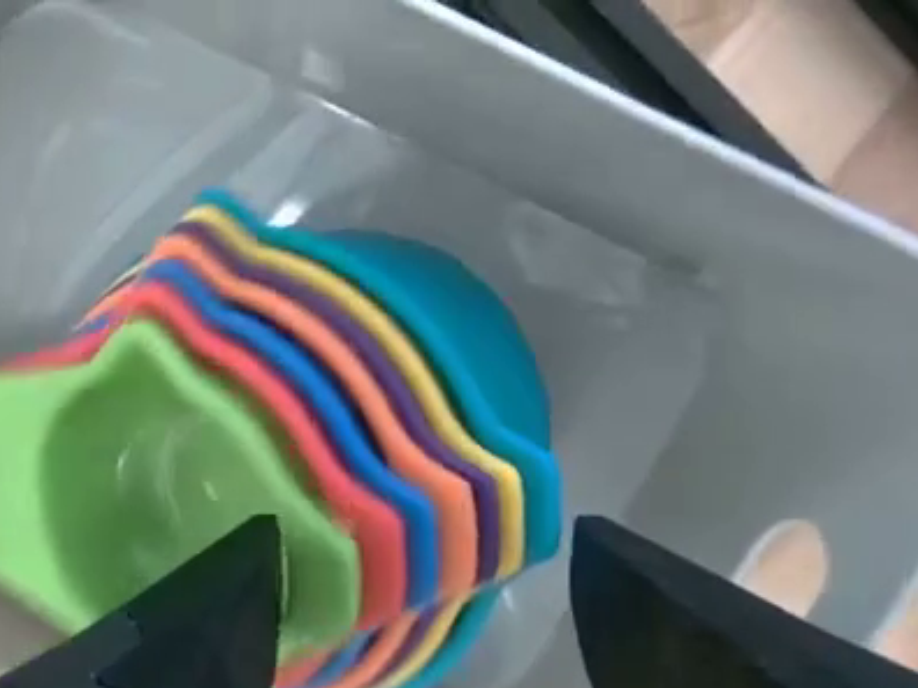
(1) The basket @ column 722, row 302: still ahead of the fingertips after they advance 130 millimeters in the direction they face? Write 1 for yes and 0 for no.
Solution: 0
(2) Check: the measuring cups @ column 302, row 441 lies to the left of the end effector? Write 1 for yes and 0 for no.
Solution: 1
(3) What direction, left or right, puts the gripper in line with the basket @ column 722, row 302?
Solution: Right, judging by the image.
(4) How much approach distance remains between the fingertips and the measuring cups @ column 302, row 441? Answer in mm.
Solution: The measuring cups @ column 302, row 441: 9 millimeters.
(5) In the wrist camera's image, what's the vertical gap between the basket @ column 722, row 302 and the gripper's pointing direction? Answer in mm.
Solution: Offset is 22 millimeters up.
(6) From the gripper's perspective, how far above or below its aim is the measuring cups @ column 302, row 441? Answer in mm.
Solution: A correction of 14 millimeters up.
